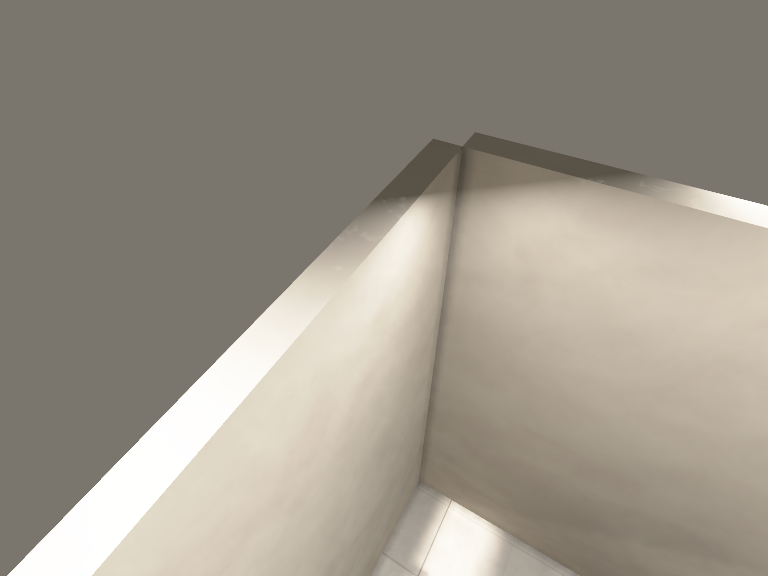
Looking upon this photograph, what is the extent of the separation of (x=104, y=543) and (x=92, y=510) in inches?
1.78

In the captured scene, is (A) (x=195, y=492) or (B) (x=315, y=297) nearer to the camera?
(A) (x=195, y=492)

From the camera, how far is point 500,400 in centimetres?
170.3

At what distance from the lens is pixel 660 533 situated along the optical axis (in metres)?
1.749

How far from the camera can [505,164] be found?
1001 millimetres

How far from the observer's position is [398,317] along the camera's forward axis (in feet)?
3.569

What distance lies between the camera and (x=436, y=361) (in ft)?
5.764

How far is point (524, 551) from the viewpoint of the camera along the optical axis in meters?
2.638

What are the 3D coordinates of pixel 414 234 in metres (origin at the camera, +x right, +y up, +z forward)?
(0.070, 0.122, 0.958)

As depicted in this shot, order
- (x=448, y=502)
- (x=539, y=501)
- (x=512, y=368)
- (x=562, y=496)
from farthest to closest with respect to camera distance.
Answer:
(x=448, y=502) → (x=539, y=501) → (x=562, y=496) → (x=512, y=368)

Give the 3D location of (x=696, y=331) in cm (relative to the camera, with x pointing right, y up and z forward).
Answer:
(77.2, -10.7, 103.5)

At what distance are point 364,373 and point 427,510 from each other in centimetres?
222.8

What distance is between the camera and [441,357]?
171.6 cm

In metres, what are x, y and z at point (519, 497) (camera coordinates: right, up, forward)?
(0.725, -1.121, 2.242)

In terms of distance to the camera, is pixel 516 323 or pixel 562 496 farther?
pixel 562 496

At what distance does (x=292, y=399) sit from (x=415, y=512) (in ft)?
8.133

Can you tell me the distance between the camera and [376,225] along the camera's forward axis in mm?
835

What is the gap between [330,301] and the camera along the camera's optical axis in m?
0.712

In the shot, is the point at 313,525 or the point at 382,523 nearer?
the point at 313,525

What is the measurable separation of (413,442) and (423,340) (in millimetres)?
876

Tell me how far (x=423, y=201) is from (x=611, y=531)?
1.947 metres

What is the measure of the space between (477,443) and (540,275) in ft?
3.962

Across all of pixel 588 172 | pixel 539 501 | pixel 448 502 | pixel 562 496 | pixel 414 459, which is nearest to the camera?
pixel 588 172
